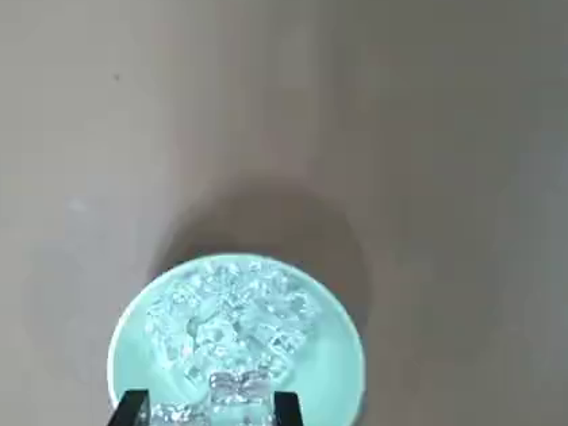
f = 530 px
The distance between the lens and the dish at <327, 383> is 30.2 centimeters.
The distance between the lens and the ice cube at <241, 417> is 14.9 centimeters.
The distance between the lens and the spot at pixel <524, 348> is 33.5 centimeters.
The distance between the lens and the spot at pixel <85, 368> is 32.0 centimeters.
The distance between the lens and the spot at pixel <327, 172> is 31.3 centimeters.
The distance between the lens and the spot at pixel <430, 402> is 34.0 centimeters.
